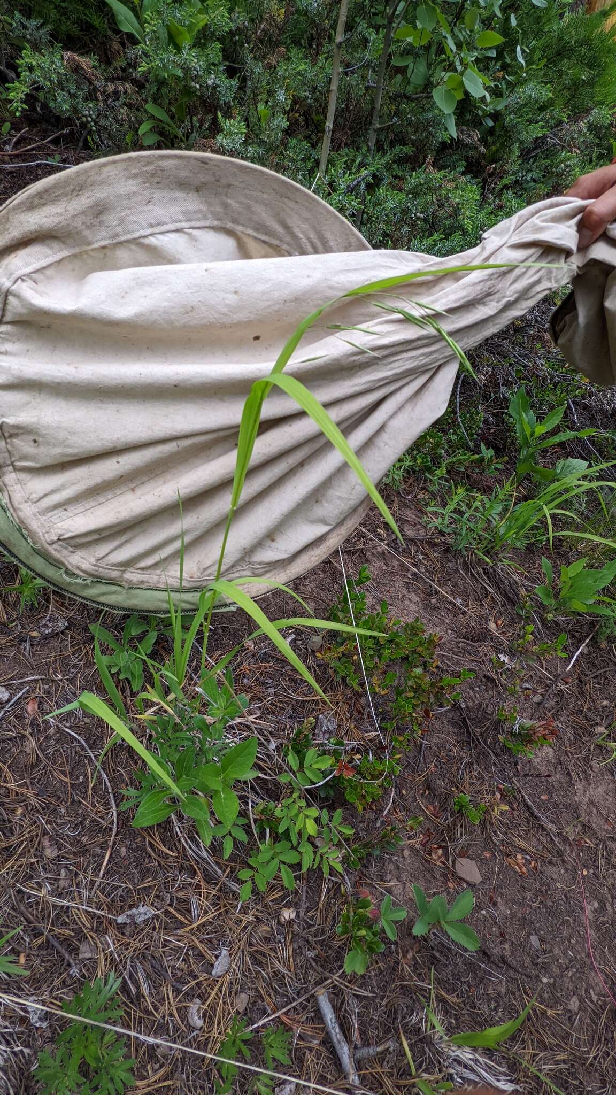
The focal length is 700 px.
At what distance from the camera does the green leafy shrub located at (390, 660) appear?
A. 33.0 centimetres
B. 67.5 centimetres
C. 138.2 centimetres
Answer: B
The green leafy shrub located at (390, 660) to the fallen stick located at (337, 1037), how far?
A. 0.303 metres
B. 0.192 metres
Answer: A
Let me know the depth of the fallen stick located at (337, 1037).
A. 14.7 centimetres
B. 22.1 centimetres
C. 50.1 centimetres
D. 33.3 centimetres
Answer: C
